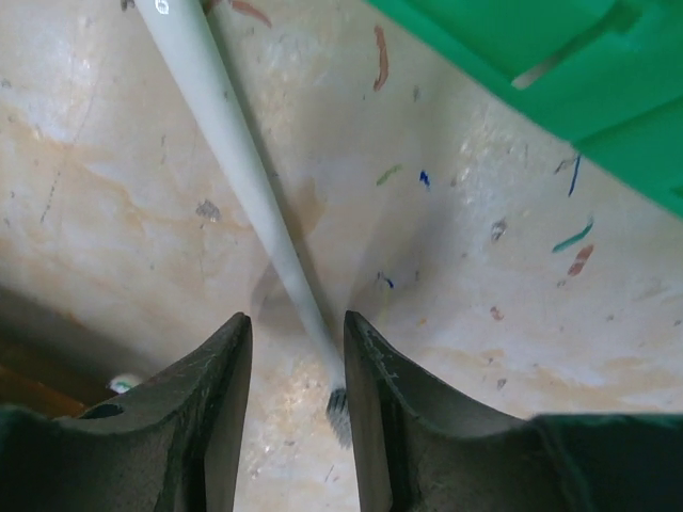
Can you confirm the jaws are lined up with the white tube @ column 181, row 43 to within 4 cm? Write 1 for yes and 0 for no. 0
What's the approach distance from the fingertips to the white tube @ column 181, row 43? 0.038 m
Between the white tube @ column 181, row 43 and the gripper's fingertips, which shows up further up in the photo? the white tube @ column 181, row 43
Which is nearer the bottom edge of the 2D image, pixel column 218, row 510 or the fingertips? pixel column 218, row 510
